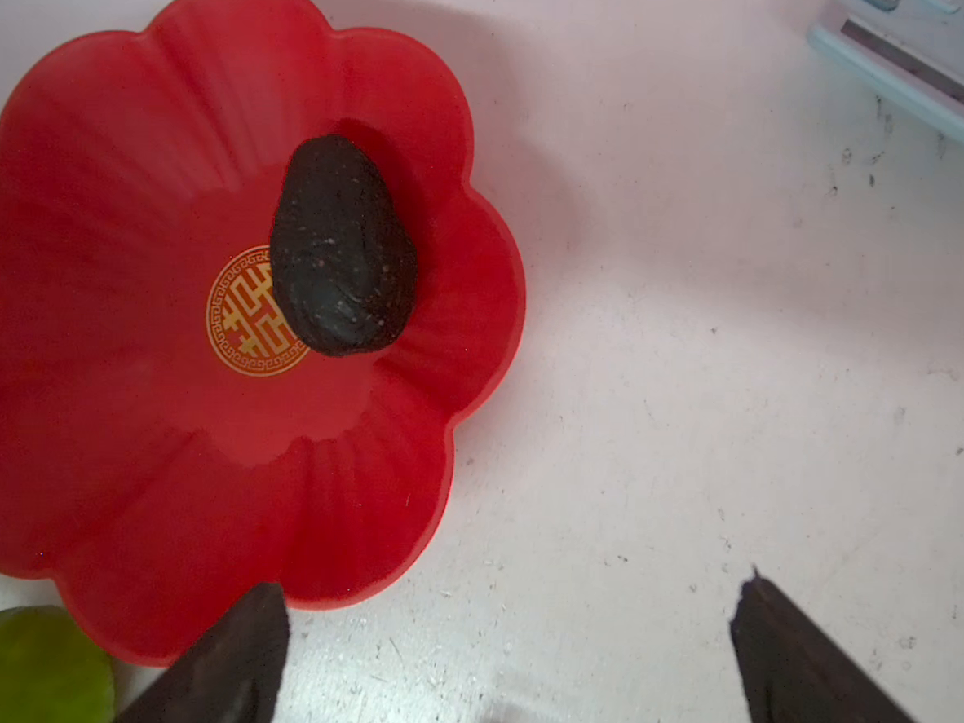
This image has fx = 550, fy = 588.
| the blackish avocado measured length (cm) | 9.0 |
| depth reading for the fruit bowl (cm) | 25.4 |
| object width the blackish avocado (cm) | 5.5 |
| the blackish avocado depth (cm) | 21.4 |
